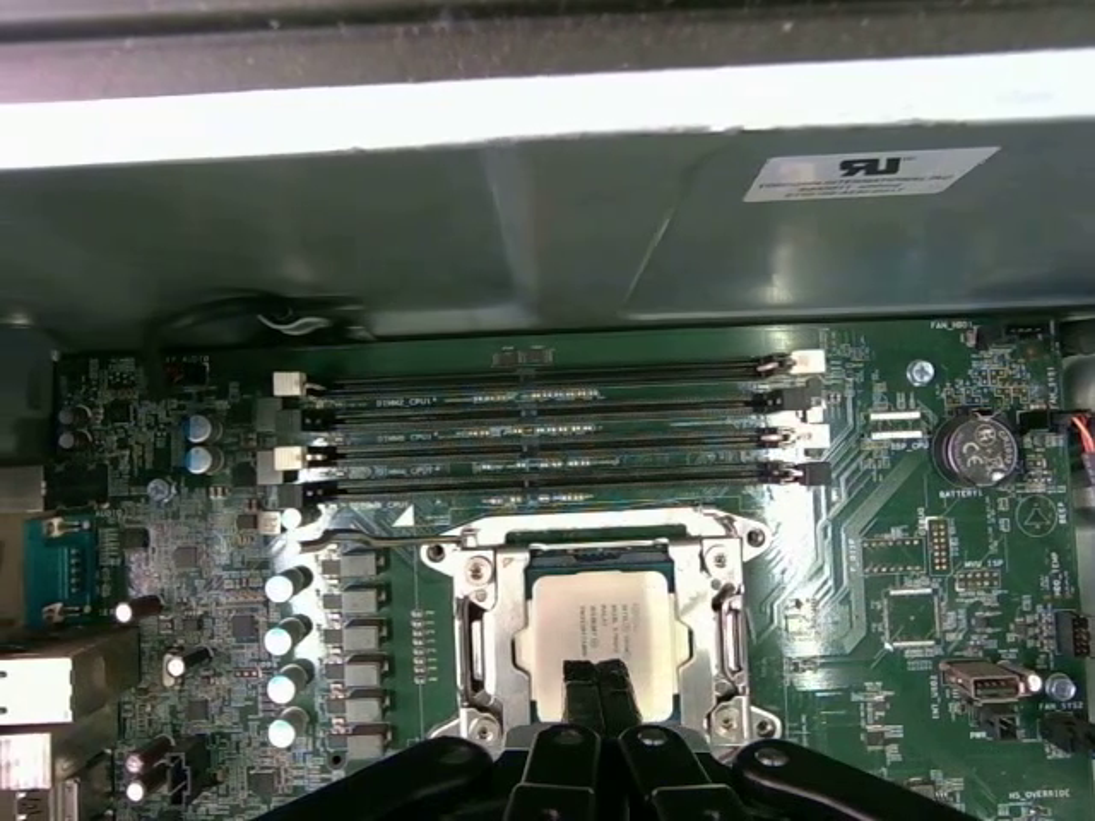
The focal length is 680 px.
Along the viewing direction, how far away is the cpu cover seen at (x=483, y=618)? Use a full sentence. The distance from the camera to the cpu cover seen at (x=483, y=618) is 7.6 inches.
Estimate the distance from the camera to the coin battery seen at (x=976, y=447). Use a full sentence. The z-distance from the camera to the coin battery seen at (x=976, y=447) is 7.7 inches.
How far do you reckon the cpu cover seen at (x=483, y=618) is from the coin battery seen at (x=976, y=447)? Use a full sentence. The 3D distance between the cpu cover seen at (x=483, y=618) and the coin battery seen at (x=976, y=447) comes to 5.9 inches.
What does the coin battery seen at (x=976, y=447) measure across? Use a full sentence. Side to side, the width of the coin battery seen at (x=976, y=447) is about 0.9 inches.
